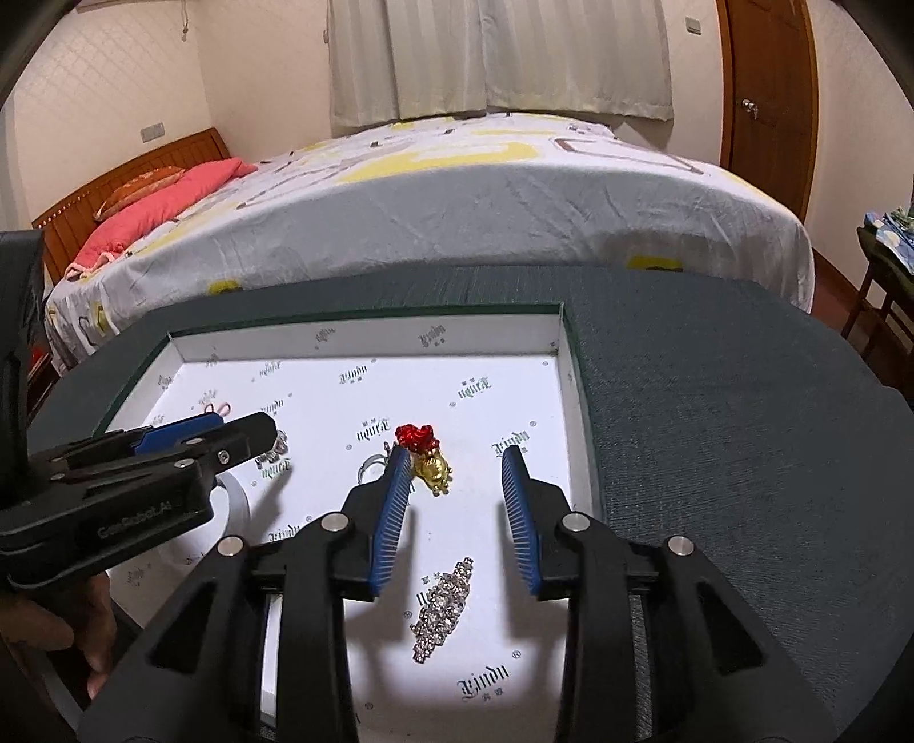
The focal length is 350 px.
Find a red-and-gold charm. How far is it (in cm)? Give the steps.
Position in the image: (429, 465)
Edges: (409, 424), (445, 494)
Size in the image = √((445 - 409)² + (494 - 424)²) = 79 px
Actual size ≈ 3.6 cm
Distance = focal length · actual size / size in the image = 350 · 3.6 / 79 = 15.9 cm
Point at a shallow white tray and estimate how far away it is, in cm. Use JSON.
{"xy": [493, 383], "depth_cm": 19.6}
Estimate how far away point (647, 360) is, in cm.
20.8
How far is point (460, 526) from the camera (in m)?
0.138
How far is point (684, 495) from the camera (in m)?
0.134
